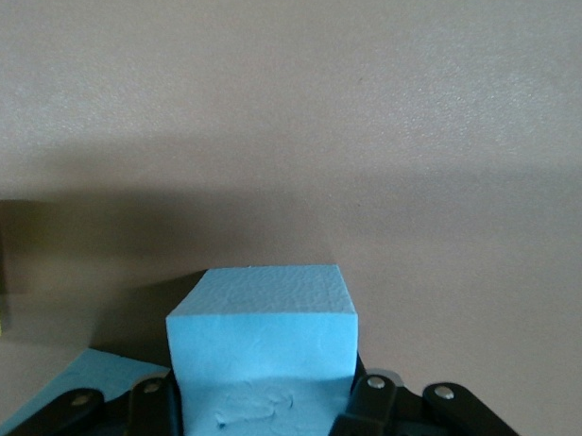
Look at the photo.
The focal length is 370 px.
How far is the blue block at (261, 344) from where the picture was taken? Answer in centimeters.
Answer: 10.7 centimeters.
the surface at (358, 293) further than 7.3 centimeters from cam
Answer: Yep
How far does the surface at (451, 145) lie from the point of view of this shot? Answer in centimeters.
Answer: It's roughly 16.0 centimeters from the lens.
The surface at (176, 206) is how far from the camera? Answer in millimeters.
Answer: Roughly 163 millimeters from the viewpoint.
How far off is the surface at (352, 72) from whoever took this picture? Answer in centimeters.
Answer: 15.5 centimeters, roughly.
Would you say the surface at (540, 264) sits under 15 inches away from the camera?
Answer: Yep
